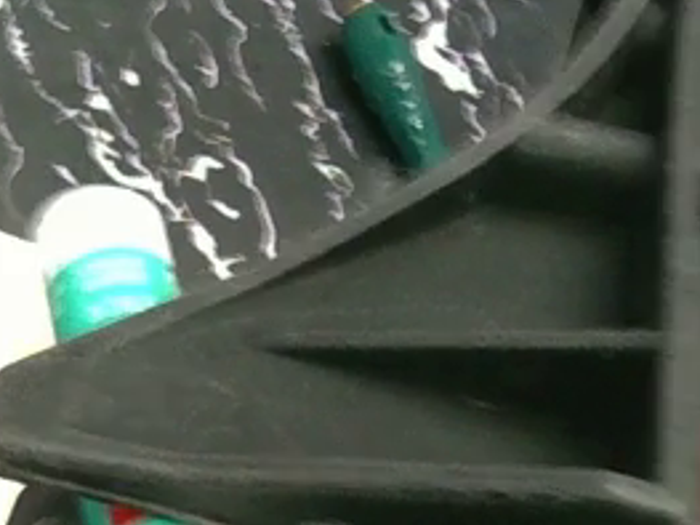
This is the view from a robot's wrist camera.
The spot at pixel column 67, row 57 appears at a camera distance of 477 mm.
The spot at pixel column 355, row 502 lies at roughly 123 mm from the camera.
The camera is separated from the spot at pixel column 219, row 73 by 516 mm.
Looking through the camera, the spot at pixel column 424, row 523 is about 123 mm away.
